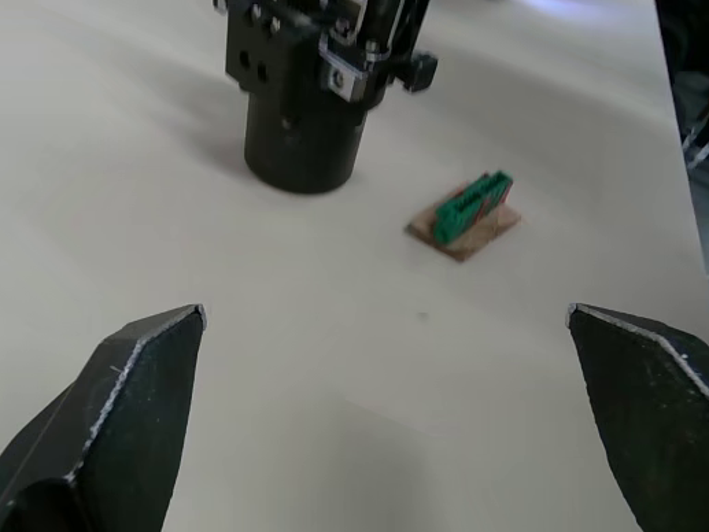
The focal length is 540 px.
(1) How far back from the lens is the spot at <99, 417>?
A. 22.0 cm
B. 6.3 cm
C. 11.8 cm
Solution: B. 6.3 cm
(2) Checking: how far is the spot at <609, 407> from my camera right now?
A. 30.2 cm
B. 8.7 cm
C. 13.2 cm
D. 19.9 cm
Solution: B. 8.7 cm
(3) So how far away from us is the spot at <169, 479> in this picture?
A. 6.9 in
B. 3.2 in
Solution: B. 3.2 in
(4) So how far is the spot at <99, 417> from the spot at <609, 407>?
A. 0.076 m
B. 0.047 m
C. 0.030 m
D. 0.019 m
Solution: A. 0.076 m
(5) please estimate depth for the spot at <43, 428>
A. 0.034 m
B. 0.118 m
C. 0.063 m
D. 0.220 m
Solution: C. 0.063 m
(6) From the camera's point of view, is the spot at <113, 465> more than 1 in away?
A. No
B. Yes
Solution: B. Yes
